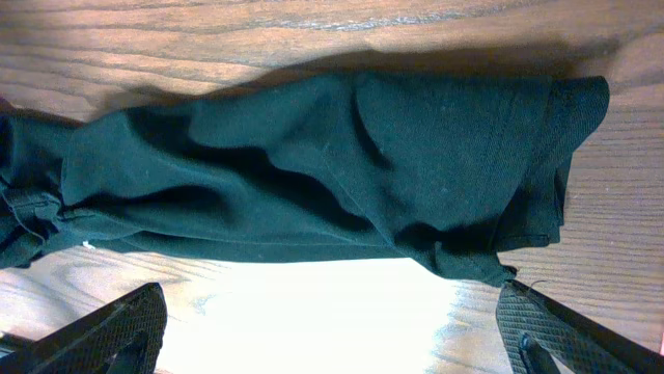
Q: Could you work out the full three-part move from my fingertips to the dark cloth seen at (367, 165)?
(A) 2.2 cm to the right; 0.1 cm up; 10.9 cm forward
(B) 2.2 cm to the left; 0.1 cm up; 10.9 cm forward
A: A
